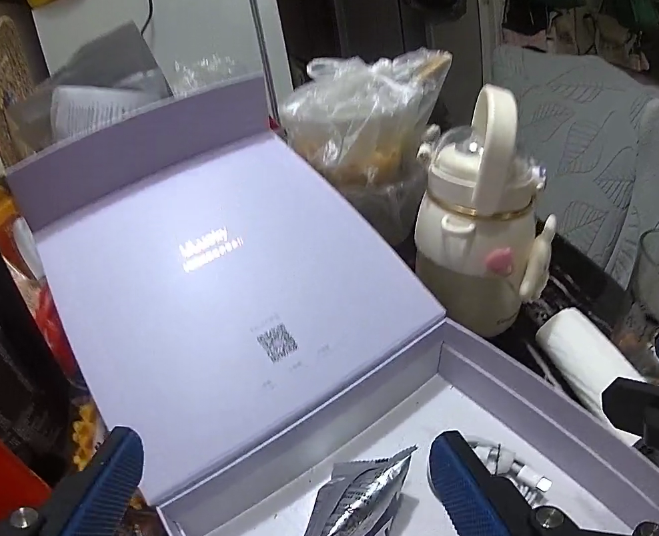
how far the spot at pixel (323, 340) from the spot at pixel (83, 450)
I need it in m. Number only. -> 0.182
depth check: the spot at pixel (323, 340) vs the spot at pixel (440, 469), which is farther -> spot at pixel (323, 340)
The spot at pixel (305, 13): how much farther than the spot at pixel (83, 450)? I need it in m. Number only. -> 2.923
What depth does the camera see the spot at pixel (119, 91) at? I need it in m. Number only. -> 0.359
